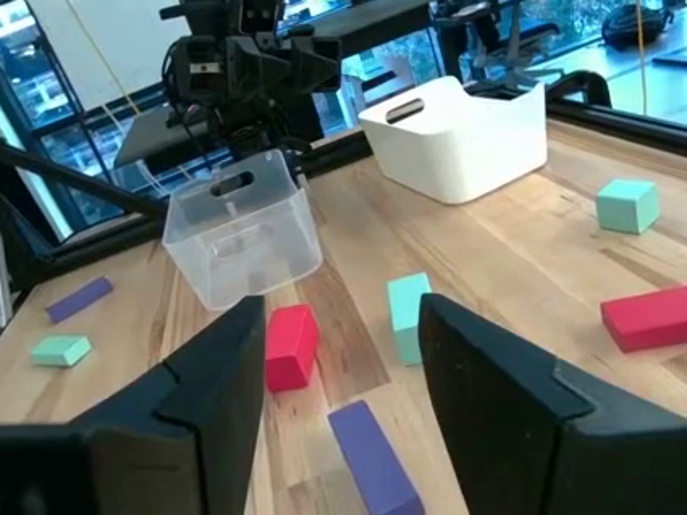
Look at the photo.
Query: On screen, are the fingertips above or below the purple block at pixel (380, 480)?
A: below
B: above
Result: B
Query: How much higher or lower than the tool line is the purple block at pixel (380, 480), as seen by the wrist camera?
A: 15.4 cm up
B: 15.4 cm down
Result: B
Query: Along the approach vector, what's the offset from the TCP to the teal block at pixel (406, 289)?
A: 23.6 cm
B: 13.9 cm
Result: A
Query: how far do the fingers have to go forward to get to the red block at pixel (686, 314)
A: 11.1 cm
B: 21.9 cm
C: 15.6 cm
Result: C
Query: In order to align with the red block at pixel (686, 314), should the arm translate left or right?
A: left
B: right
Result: B
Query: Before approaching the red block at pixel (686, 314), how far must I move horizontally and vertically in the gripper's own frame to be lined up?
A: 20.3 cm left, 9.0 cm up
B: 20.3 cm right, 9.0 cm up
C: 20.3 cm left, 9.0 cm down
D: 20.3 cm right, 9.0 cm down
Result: D
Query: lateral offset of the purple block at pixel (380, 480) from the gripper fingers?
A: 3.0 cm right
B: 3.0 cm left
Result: A
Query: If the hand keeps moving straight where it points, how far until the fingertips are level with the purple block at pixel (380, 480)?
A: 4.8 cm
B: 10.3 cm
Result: B
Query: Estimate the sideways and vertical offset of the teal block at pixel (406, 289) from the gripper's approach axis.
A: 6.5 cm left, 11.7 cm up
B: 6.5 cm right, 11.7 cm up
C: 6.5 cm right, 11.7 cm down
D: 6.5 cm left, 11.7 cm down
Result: C
